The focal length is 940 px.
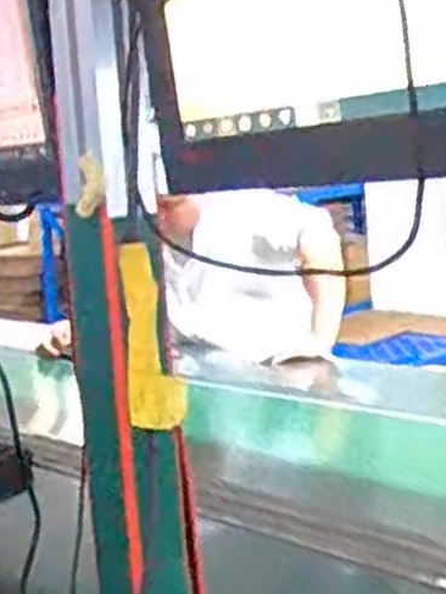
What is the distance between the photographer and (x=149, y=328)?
0.484 m

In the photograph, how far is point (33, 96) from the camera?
0.583m

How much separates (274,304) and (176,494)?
5.421 feet

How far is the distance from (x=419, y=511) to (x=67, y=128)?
213.7 centimetres

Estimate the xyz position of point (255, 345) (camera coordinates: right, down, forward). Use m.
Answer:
(0.074, 0.114, 2.243)

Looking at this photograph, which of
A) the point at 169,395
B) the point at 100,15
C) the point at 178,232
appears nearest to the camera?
the point at 169,395

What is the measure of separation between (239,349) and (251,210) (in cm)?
33.5

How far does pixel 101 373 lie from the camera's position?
0.574 m

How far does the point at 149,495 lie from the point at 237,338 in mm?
1686

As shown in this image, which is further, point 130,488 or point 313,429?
point 313,429

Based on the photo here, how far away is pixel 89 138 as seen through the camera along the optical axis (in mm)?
544

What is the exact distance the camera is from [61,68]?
55.2 cm

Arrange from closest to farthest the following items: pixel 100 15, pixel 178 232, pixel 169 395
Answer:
pixel 169 395, pixel 100 15, pixel 178 232

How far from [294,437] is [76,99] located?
188.9 centimetres

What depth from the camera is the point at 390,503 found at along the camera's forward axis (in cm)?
245.5

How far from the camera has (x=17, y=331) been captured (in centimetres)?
220.0

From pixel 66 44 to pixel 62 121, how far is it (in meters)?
0.046

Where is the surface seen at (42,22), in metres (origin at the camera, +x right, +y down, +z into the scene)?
(-0.111, -0.168, 0.559)

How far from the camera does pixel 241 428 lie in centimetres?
235.3

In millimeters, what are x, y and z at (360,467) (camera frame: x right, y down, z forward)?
(351, 439, 2500)

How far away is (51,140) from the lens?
1.884 feet

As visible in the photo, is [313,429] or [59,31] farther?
[313,429]

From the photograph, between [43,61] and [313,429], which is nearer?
[43,61]
